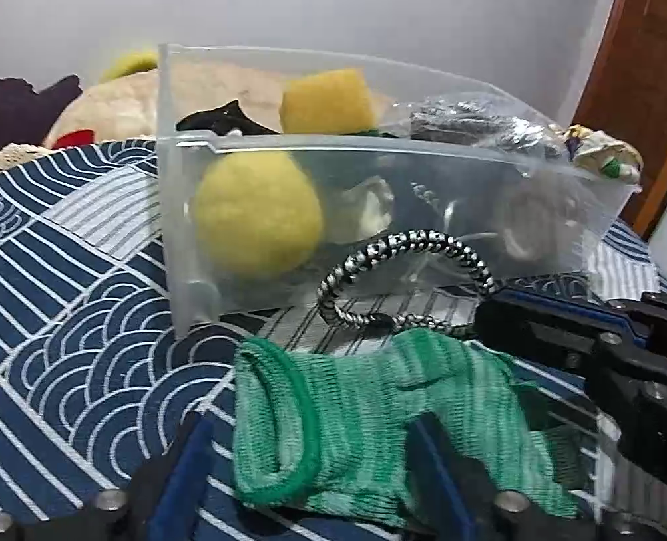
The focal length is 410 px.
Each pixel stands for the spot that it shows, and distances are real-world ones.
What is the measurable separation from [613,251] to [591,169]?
138 millimetres

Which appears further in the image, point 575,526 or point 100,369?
point 100,369

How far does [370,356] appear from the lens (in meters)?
0.13

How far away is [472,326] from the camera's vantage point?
13.7 centimetres

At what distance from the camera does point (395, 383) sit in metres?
0.12

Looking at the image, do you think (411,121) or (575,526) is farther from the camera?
(411,121)

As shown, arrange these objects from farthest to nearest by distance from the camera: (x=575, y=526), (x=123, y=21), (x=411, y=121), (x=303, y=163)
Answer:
1. (x=123, y=21)
2. (x=411, y=121)
3. (x=303, y=163)
4. (x=575, y=526)

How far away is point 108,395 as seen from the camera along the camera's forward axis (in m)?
0.12

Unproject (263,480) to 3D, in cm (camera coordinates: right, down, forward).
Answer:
(-1.8, 5.4, 9.5)

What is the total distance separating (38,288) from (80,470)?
3.52 inches

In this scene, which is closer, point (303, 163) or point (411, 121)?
point (303, 163)

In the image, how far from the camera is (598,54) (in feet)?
5.65

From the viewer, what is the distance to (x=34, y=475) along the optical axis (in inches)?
3.51

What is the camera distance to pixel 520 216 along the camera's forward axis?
17.5 centimetres

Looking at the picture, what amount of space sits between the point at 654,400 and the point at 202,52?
26.5cm

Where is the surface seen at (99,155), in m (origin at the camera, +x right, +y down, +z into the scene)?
(-0.158, -0.084, 0.241)

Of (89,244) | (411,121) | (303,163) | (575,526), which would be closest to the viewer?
(575,526)

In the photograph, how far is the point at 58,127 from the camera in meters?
0.50

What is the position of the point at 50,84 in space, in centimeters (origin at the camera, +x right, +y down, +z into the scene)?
(-98.4, -70.8, 109.8)

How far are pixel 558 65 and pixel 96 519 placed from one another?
247.7 cm

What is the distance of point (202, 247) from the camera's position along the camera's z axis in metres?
0.12

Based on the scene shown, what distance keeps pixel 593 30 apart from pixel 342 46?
153.2 centimetres
